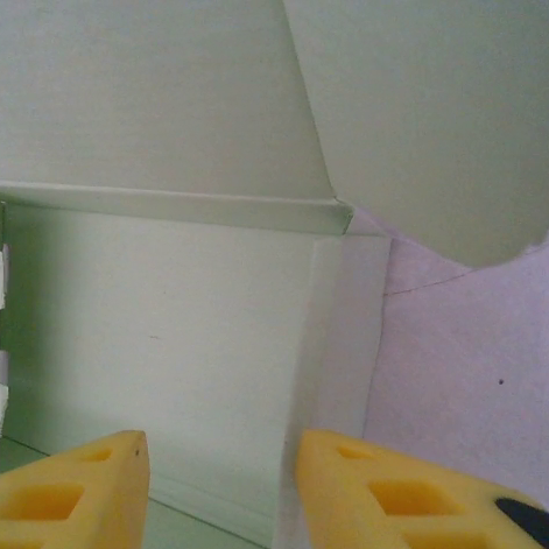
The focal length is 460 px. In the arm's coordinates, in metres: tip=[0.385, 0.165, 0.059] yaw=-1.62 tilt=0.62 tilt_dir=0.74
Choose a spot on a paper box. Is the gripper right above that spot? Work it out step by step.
Paper box: at (252, 309)
Where the gripper would land: (292, 397)
Error right in the picture ≈ -0.012 m
Error up in the picture ≈ 0.024 m
Picture right, in the arm's axes = (cos(yaw), sin(yaw)) = (cos(-1.62), sin(-1.62)) = (-0.049, -0.999)
Picture up, in the arm's axes = (-sin(yaw), cos(yaw)) = (0.999, -0.049)
Move = error right × picture right + error up × picture up = -0.012 × (-0.049, -0.999) + 0.024 × (0.999, -0.049) = (0.025, 0.011) m
New position = tip + move = (0.385, 0.165) + (0.025, 0.011) = (0.410, 0.176) m
Length of the move = √(0.025² + 0.011²) = 0.027 m
Lined up (within 0.02 m)? 0.027 ≥ 0.02, so no
